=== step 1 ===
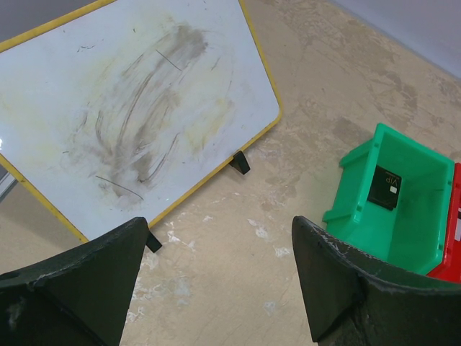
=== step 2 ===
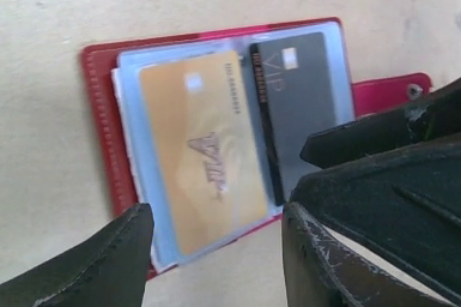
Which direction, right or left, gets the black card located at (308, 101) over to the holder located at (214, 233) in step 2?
left
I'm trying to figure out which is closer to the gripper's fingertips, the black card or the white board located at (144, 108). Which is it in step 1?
the white board
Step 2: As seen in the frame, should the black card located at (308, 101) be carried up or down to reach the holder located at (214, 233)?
down
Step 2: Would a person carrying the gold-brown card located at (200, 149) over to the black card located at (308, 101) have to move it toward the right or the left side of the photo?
right
